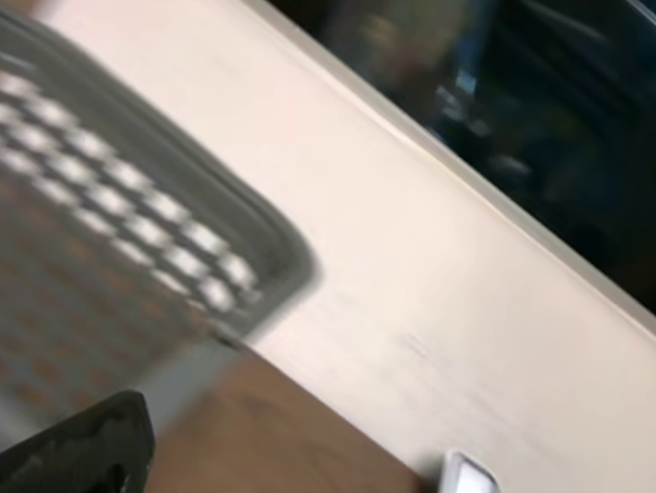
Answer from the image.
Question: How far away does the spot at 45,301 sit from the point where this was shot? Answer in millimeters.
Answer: Around 434 millimeters

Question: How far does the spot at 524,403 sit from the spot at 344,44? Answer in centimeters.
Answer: Around 52.8 centimeters

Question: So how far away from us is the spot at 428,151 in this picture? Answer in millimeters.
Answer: Around 676 millimeters

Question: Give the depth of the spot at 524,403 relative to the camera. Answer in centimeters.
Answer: Around 70.3 centimeters

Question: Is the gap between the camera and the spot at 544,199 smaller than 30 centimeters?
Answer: No

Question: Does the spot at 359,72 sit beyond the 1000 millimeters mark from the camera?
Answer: No

